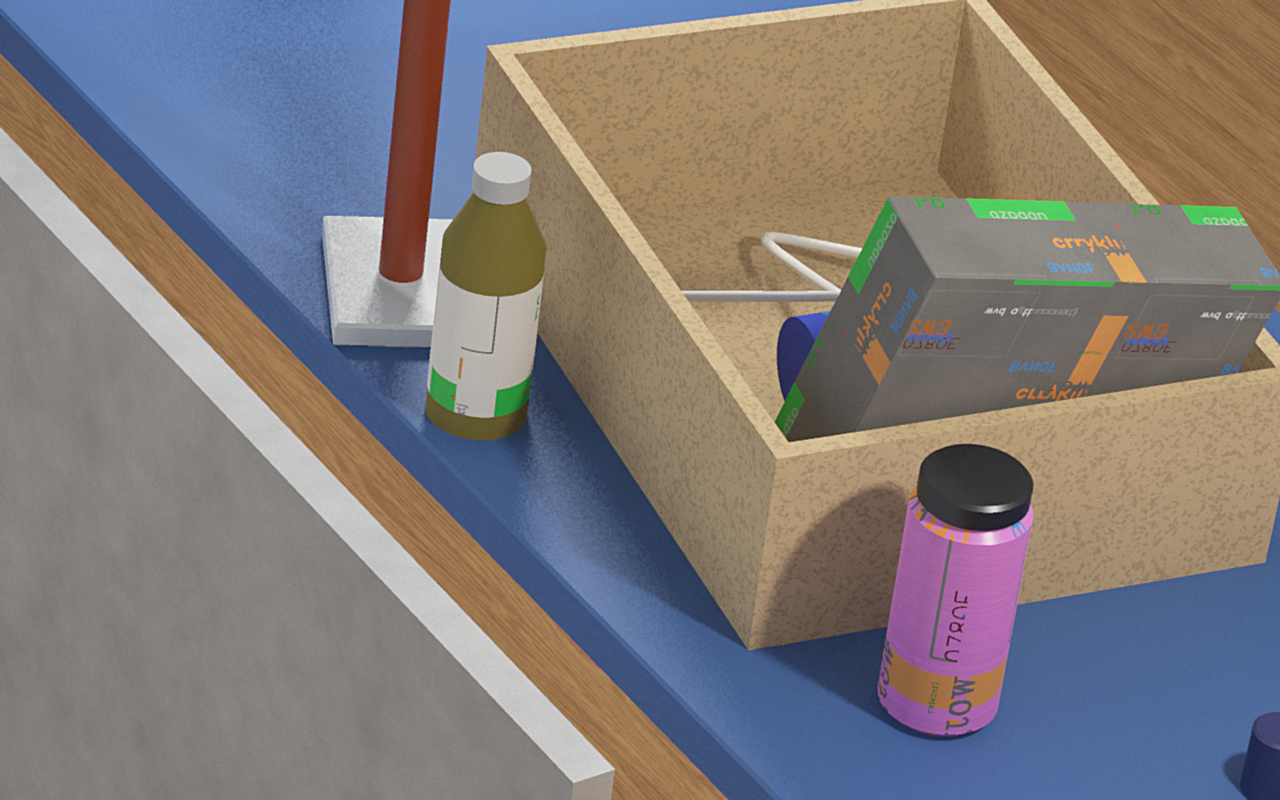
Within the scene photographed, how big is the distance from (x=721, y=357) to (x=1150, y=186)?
7.304 ft

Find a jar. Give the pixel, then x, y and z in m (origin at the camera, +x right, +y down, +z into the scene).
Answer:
[956, 590], at (0.155, 0.093, 2.578)

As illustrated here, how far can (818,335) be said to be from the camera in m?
2.679

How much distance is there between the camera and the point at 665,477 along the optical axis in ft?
9.023

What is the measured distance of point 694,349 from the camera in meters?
2.690

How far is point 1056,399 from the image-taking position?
2690mm

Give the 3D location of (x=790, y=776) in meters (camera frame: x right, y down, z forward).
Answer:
(0.074, 0.185, 2.598)

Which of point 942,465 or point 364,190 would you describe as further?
point 364,190

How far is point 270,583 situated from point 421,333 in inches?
22.23

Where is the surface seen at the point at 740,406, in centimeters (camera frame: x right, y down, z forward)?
(5.0, 0.3, 264.5)

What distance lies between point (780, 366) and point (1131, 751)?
0.295 metres

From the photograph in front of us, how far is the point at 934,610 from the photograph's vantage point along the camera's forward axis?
2.588m

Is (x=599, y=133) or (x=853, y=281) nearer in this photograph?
(x=853, y=281)

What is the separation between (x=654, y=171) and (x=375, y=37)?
0.236 meters

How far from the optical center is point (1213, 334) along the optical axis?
2.700 meters

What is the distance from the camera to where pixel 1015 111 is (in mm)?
2965

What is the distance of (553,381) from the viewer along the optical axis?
285.7 centimetres

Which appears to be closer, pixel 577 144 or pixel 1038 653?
pixel 1038 653
